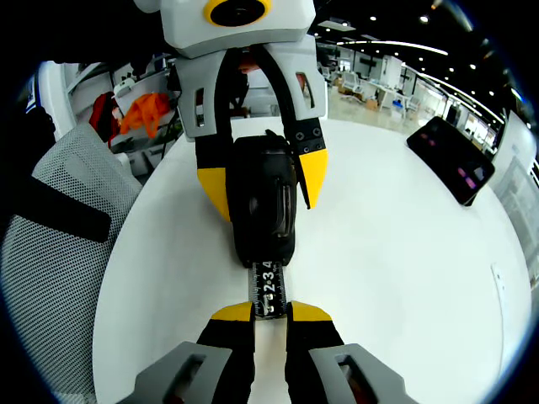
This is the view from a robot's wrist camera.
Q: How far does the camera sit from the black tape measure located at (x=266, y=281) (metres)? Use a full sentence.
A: The estimated depth of the black tape measure located at (x=266, y=281) from the camera is 0.127 metres.
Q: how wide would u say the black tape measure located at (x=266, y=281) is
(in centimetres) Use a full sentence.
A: The span of the black tape measure located at (x=266, y=281) from edge to edge is 2.5 centimetres.
